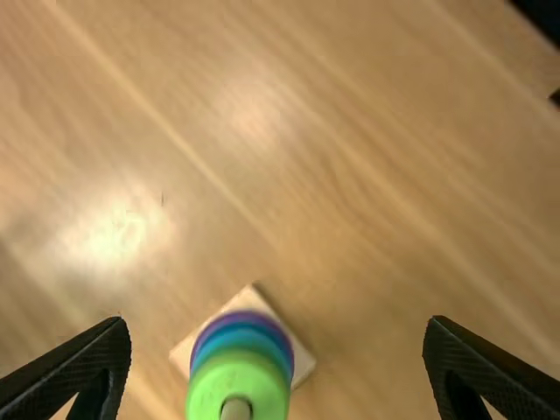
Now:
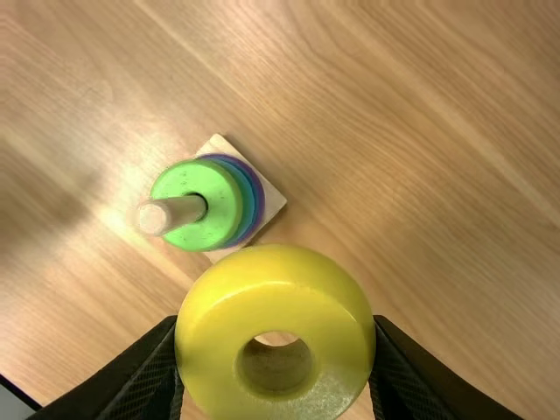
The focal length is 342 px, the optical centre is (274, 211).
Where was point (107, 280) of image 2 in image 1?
out of view
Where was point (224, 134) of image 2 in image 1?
[253, 282]
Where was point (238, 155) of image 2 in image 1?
[268, 311]
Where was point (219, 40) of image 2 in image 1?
[259, 189]
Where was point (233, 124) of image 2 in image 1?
[264, 273]
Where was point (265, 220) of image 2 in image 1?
[292, 386]
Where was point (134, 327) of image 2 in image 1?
out of view
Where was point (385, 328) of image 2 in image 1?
on the gripper
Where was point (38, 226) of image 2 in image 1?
hidden
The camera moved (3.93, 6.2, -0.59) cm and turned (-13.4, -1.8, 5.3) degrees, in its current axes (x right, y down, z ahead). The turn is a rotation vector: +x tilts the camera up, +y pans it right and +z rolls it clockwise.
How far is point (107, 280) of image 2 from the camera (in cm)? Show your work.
In image 1: out of view, so can't triangulate
Depth by eye ≈ 31.2 cm
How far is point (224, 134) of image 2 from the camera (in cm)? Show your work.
In image 1: (253, 282)
Lens distortion: small
Without the rotation = (253, 282) rotated by (13.4, 1.8, -5.3) degrees = (267, 202)
Disparity in y = 202 - 134 = 68 px
Pixels from centre = 202 - 211 = -9 px
Depth = (focal length · move down - pixels from centre · move ahead) / disparity = (342 · 6.2 - (-9) · (-0.59)) / 68 = (2120.4 - 5.31) / 68 = 2115.09 / 68 = 31.1 cm
